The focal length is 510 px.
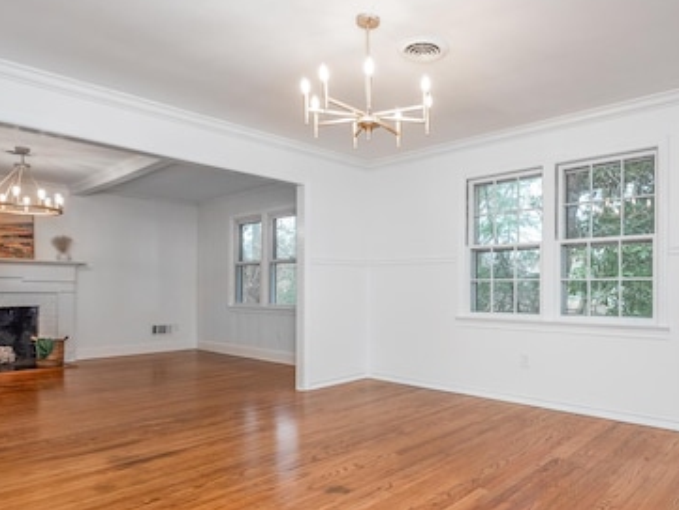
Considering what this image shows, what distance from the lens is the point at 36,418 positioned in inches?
179

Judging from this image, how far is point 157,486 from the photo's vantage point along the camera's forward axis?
2.89 metres

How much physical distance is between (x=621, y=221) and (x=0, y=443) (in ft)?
16.1

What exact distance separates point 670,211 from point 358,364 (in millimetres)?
3593

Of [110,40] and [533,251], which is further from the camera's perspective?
[533,251]

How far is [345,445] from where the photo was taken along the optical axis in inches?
137

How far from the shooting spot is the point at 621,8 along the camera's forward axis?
8.60 ft

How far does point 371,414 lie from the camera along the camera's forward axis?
168 inches

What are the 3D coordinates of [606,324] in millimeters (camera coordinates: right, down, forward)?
(2210, 574, 3941)

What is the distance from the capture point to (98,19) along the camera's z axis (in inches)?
124

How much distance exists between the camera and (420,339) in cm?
544

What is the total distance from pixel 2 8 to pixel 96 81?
3.22ft

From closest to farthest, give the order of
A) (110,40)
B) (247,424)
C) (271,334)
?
1. (110,40)
2. (247,424)
3. (271,334)

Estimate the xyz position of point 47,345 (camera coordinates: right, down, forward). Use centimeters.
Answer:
(-382, 124, 746)

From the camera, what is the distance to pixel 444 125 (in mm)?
4661

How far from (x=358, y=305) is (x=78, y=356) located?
187 inches

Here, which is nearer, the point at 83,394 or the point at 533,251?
the point at 533,251

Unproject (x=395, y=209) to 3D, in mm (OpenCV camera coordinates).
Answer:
(676, -497, 5796)

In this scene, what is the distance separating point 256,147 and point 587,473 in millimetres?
3997

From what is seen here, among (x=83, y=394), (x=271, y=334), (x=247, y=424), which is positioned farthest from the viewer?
(x=271, y=334)

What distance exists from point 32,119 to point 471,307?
12.8 ft

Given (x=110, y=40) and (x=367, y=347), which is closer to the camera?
(x=110, y=40)

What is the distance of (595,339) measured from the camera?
4.01 m
